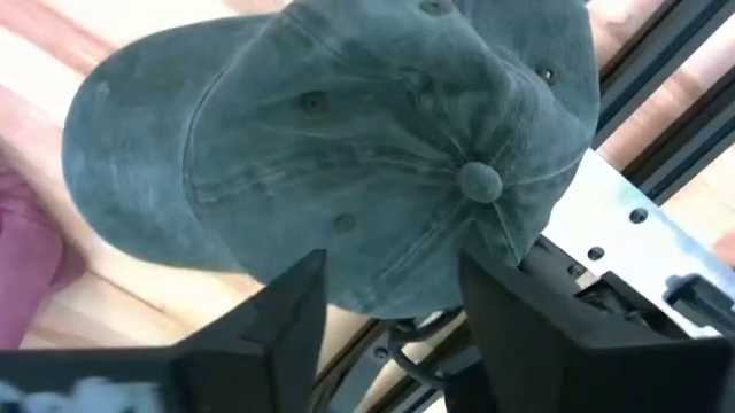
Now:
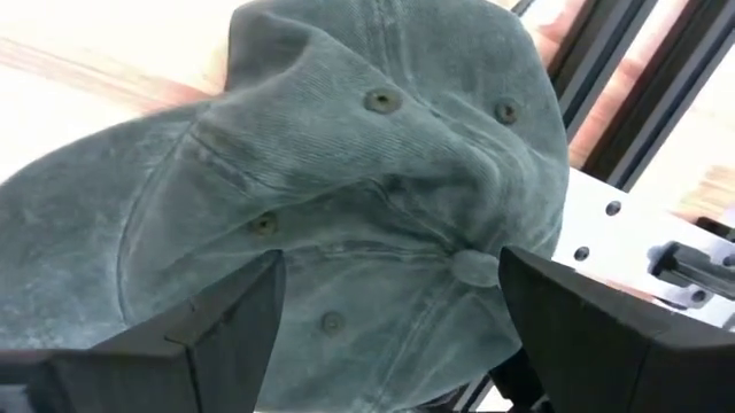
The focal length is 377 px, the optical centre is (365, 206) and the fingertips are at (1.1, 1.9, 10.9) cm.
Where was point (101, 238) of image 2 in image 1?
[185, 99]
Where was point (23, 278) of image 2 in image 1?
[120, 116]
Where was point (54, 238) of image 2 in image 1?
[151, 89]
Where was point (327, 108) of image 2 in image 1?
[391, 1]
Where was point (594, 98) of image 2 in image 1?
[640, 100]
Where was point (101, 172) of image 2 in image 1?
[200, 49]
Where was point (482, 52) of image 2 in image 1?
[540, 16]
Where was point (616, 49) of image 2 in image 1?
[672, 59]
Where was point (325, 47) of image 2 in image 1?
out of view
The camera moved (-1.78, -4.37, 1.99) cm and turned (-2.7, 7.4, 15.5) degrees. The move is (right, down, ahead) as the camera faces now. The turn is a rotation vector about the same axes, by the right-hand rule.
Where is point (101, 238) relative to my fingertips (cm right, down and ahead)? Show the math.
In image 1: (185, 99)
Lens distortion: small
With the camera's turn undone = (185, 99) rotated by (2.7, -7.4, -15.5) degrees = (91, 134)
Disparity in y = 134 - 238 = -104 px
Pixels from centre = 134 - 206 = -72 px
Depth = (focal length * move down - pixels from centre * move ahead) / disparity = (377 * (-4.37) - (-72) * 1.99) / (-104) = (-1647.49 - (-143.28)) / (-104) = -1504.21 / (-104) = 14.5 cm
Right of the camera = (x - centre x) * depth / focal length = (101 - 365) * 14.5 / 377 = -10.2 cm
Down from the camera = (y - centre y) * depth / focal length = (238 - 206) * 14.5 / 377 = 1.2 cm
From the fingertips = (right, down, depth) - fingertips = (-10.2, 1.2, 14.5) - (1.1, 1.9, 10.9) = (-11.3, -0.7, 3.6) cm
Between the fingers? no
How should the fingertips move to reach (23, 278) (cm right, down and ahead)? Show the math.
In image 1: (120, 116)
Lens distortion: small
With the camera's turn undone = (120, 116) rotated by (2.7, -7.4, -15.5) degrees = (21, 171)
Disparity in y = 171 - 278 = -107 px
Pixels from centre = 171 - 206 = -35 px
Depth = (focal length * move down - pixels from centre * move ahead) / disparity = (377 * (-4.37) - (-35) * 1.99) / (-107) = (-1647.49 - (-69.65)) / (-107) = -1577.84 / (-107) = 14.7 cm
Right of the camera ≈ -13.5 cm
Down from the camera ≈ 2.9 cm
From the fingertips = (right, down, depth) - fingertips = (-13.5, 2.9, 14.7) - (1.1, 1.9, 10.9) = (-14.6, 1.0, 3.8) cm
Between the fingers? no
